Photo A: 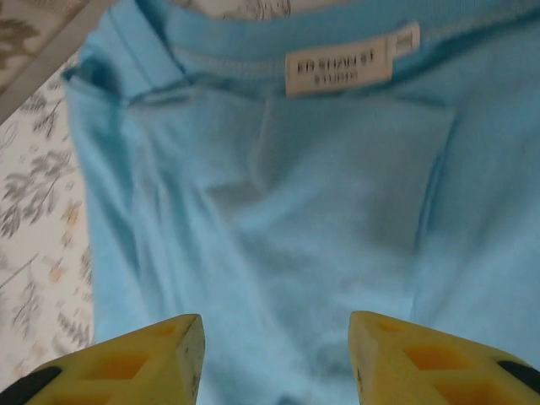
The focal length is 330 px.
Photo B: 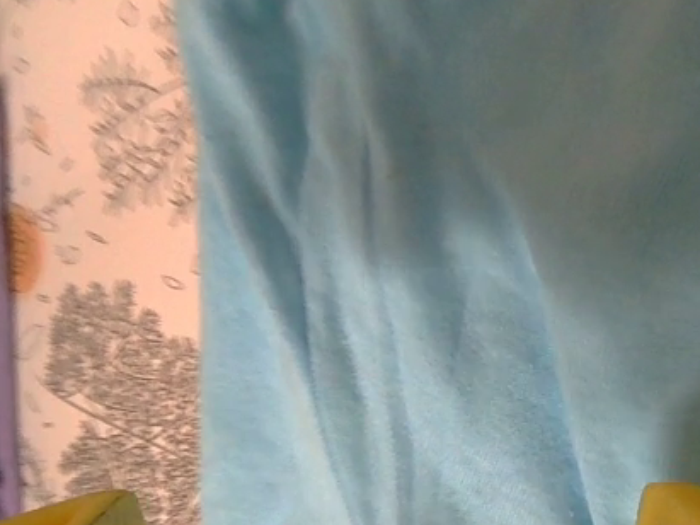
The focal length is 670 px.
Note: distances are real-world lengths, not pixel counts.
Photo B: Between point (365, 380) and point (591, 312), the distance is 2.0in.
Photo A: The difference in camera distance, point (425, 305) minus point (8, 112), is -3.6in.
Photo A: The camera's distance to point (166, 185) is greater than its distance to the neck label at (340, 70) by 1.4in.
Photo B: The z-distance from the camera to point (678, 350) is 3.9in.
